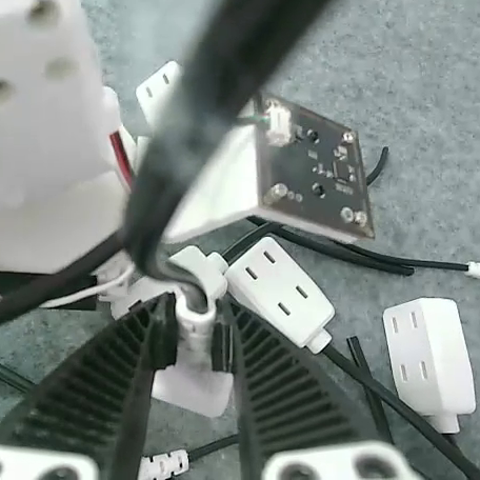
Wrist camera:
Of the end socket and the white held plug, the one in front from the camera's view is the white held plug.
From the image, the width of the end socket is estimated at 3.4 centimeters.
